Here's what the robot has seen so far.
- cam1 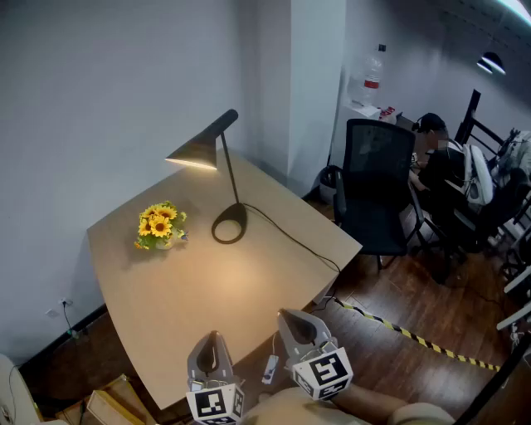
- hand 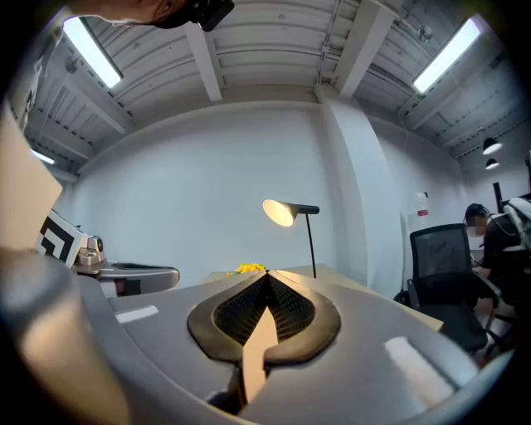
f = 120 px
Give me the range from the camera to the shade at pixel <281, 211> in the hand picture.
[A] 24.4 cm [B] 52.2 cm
[B] 52.2 cm
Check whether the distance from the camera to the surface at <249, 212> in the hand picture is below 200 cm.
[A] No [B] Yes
[B] Yes
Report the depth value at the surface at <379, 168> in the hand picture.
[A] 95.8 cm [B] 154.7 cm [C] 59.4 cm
[A] 95.8 cm
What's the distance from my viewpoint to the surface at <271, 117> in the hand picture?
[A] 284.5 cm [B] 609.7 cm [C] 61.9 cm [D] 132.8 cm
[D] 132.8 cm
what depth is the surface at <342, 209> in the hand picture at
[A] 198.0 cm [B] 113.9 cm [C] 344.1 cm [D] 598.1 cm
[B] 113.9 cm
